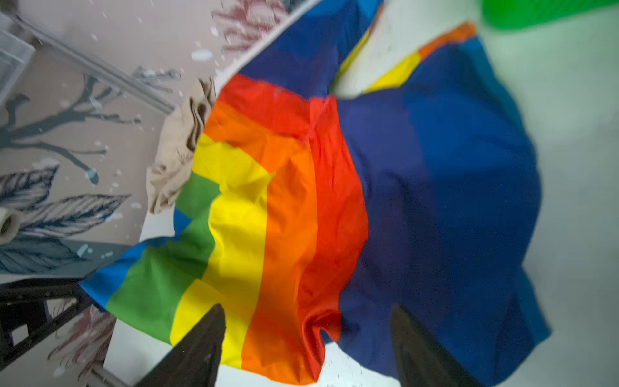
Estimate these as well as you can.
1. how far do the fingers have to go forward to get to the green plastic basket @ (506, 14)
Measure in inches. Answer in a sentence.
In the pointing direction, the distance still to close between the jaws and the green plastic basket @ (506, 14) is 7.6 inches.
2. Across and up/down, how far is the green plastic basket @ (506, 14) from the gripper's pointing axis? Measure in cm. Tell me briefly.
Move 19.3 centimeters to the right and 13.6 centimeters up.
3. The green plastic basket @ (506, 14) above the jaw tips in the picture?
Yes.
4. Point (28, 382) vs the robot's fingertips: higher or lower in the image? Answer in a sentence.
Point (28, 382) is lower in the image.
